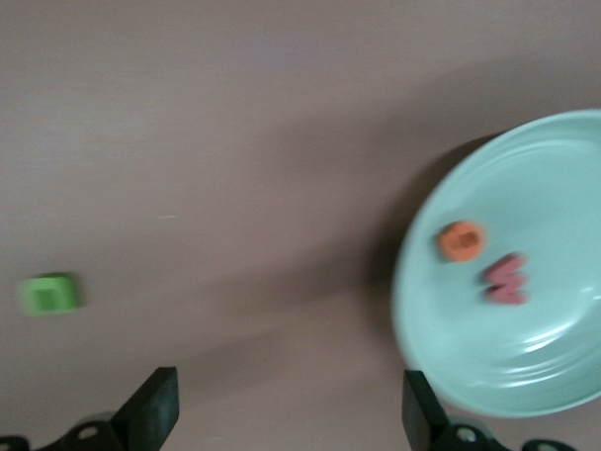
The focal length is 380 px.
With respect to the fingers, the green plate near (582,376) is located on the right.
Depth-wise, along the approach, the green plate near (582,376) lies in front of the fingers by 9.5 cm.
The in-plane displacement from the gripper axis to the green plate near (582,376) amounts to 19.7 cm right and 4.8 cm down.
